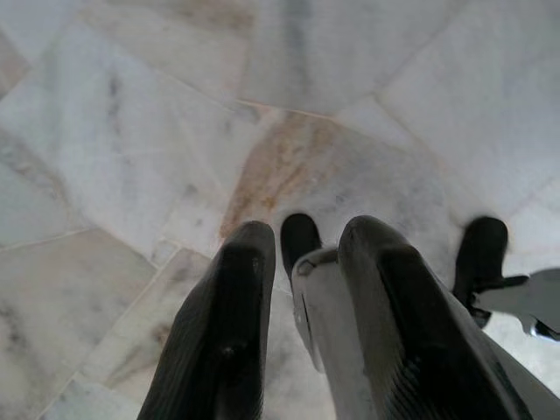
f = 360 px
Q: Range to the surface at column 500, row 275? [cm] Just the number.
A: 58.1
Q: Based on this photo, what's the distance between the surface at column 50, row 230 and the surface at column 438, row 15? [cm] Just the number.
A: 82.1
Q: Give the depth of the surface at column 209, row 33 relative to the camera. [cm] Just the number.
A: 64.5
Q: Please report the distance between the lens and the surface at column 50, row 230. [cm] Just the number.
A: 68.4
